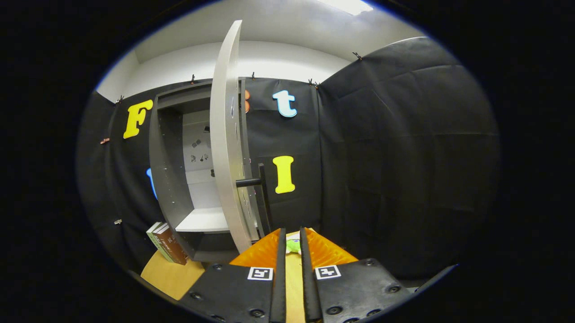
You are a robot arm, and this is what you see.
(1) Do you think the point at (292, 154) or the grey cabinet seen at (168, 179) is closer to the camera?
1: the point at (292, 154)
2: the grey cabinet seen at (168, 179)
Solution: 2
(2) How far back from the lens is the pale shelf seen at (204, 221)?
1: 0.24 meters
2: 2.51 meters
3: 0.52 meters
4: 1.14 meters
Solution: 3
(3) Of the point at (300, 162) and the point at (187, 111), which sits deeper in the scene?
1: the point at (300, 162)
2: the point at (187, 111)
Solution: 1
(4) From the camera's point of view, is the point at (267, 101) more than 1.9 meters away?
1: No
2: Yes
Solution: 1
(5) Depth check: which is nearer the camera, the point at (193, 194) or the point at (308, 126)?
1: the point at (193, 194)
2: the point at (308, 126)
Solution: 1
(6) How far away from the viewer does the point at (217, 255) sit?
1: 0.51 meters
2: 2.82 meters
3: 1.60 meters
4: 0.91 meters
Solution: 1
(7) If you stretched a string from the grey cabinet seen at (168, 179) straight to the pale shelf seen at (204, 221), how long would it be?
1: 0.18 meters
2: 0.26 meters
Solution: 2
